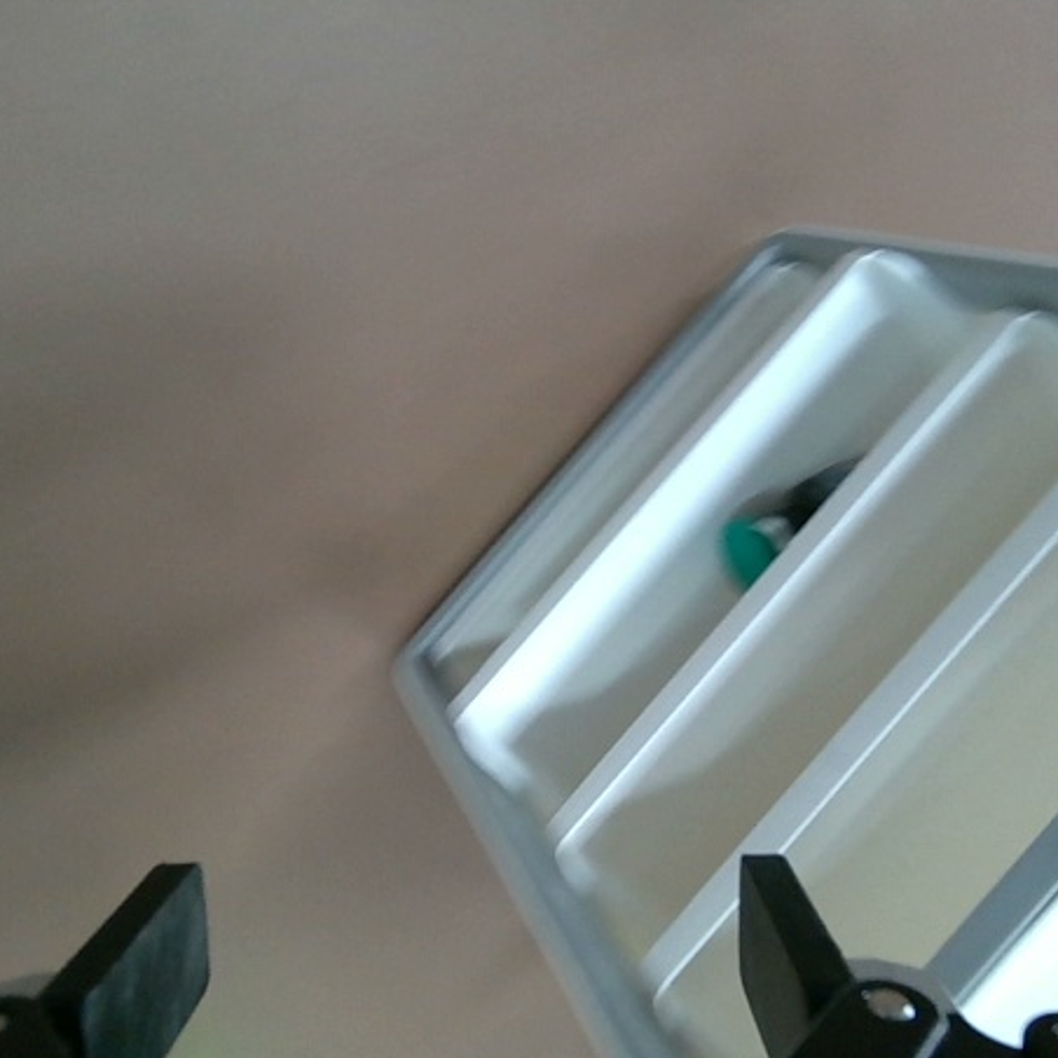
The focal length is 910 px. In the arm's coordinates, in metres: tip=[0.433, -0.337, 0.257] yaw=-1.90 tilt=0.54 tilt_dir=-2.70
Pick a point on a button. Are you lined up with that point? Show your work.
Button: pixel (757, 544)
Where the gripper would land: (265, 430)
Gap right in the picture ≈ 0.180 m
Gap up in the picture ≈ -0.045 m
Picture right, in the arm's axes = (cos(yaw), sin(yaw)) = (cos(-1.90), sin(-1.90)) = (-0.323, -0.946)
Picture up, in the arm's axes = (-sin(yaw), cos(yaw)) = (0.946, -0.323)
Move = gap right × picture right + gap up × picture up = 0.180 × (-0.323, -0.946) + (-0.045) × (0.946, -0.323) = (-0.101, -0.156) m
Target = tip + move = (0.433, -0.337) + (-0.101, -0.156) = (0.332, -0.493) m
Length of the move = √((-0.101)² + (-0.156)²) = 0.186 m
Lined up (within 0.02 m)? 0.186 ≥ 0.02, so no
